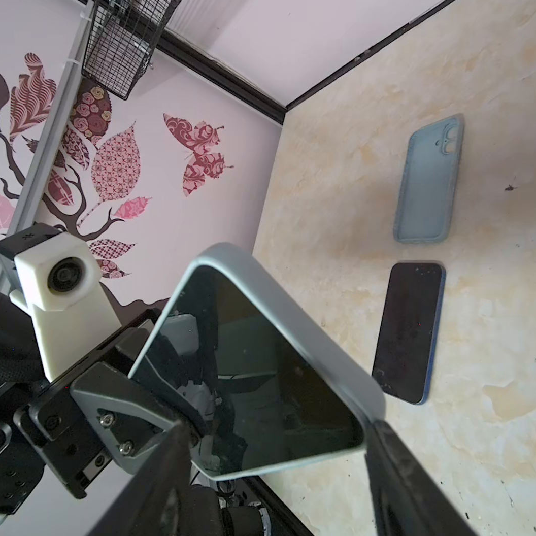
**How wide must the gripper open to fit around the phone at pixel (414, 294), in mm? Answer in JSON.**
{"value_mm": 67}

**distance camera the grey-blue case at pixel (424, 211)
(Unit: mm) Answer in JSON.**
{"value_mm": 428}

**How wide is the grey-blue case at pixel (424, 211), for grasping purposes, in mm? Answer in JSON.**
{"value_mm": 71}

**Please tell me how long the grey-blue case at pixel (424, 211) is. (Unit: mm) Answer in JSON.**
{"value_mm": 155}

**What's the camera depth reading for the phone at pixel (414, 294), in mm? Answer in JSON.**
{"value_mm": 400}

